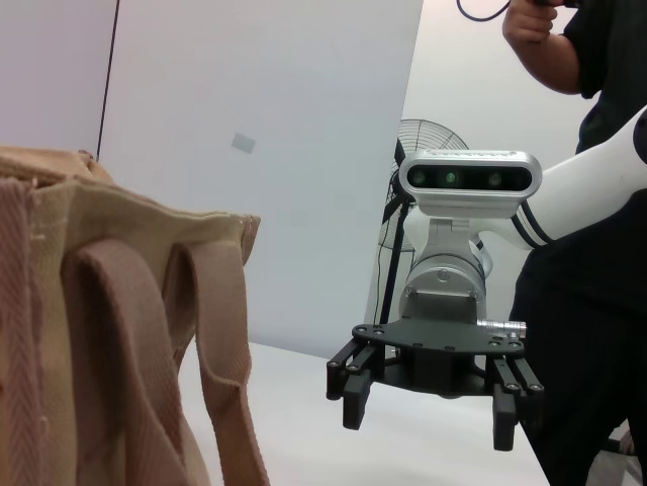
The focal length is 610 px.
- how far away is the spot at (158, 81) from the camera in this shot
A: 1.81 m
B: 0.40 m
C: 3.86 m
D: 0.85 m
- D
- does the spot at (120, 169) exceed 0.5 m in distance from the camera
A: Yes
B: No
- A
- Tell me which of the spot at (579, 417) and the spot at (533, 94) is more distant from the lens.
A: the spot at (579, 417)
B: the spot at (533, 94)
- B
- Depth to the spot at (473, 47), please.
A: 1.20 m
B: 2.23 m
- B
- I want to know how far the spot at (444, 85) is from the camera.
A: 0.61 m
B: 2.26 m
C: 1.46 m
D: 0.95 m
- B
